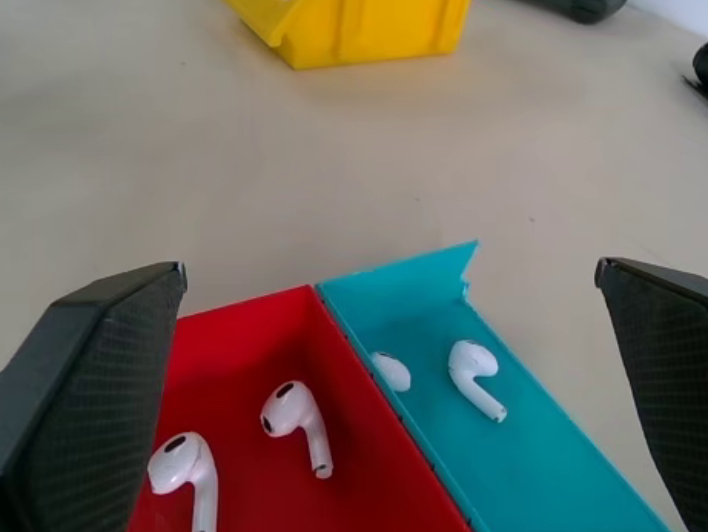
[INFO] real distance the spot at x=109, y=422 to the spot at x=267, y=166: 25cm.
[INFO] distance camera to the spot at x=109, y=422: 7cm.
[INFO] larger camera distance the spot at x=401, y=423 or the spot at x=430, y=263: The spot at x=430, y=263.
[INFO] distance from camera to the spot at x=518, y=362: 23cm.
